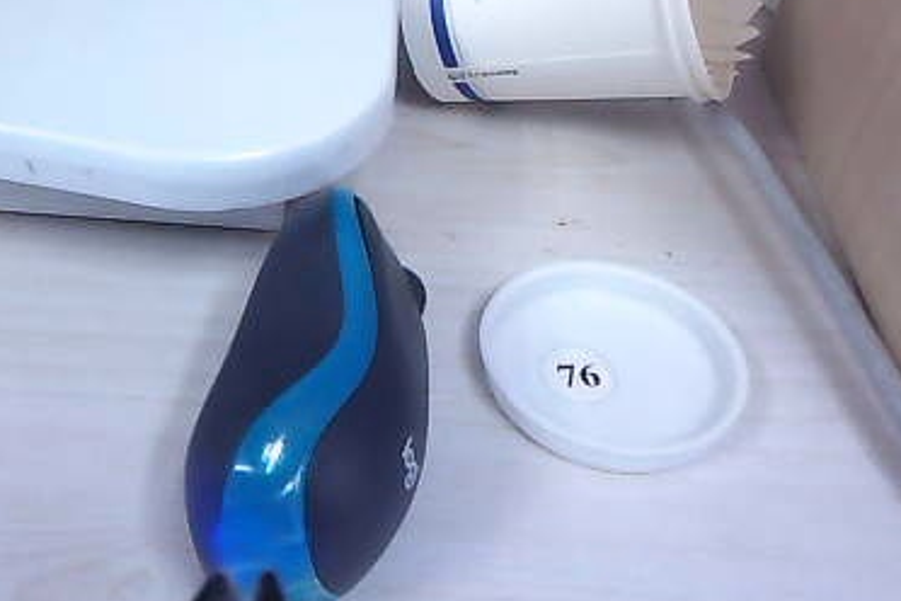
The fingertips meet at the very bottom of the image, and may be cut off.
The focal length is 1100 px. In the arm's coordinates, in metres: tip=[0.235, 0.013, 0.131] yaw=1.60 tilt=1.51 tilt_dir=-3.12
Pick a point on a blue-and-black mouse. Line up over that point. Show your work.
Blue-and-black mouse: pixel (316, 401)
Spot straight below the gripper: below the image
Offset right in the image ≈ 0.004 m
Offset up in the image ≈ 0.090 m
Image right, in the arm's axes = (cos(yaw), sin(yaw)) = (cos(1.60), sin(1.60)) = (-0.029, 1.000)
Image up, in the arm's axes = (-sin(yaw), cos(yaw)) = (-1.000, -0.029)
Move = offset right × image right + offset up × image up = 0.004 × (-0.029, 1.000) + 0.090 × (-1.000, -0.029) = (-0.090, 0.001) m
Target = tip + move = (0.235, 0.013) + (-0.090, 0.001) = (0.145, 0.014) m
Length of the move = √((-0.090)² + 0.001²) = 0.090 m
Lined up before moving (within 0.02 m)? 0.090 ≥ 0.02, so no
